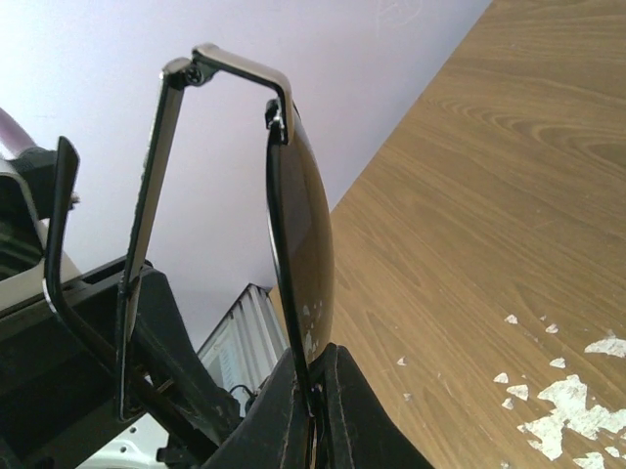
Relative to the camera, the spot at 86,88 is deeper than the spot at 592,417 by 8.7 inches.
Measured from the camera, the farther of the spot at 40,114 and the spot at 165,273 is the spot at 165,273.
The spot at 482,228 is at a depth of 15.9 inches.
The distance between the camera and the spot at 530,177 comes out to 15.2 inches.
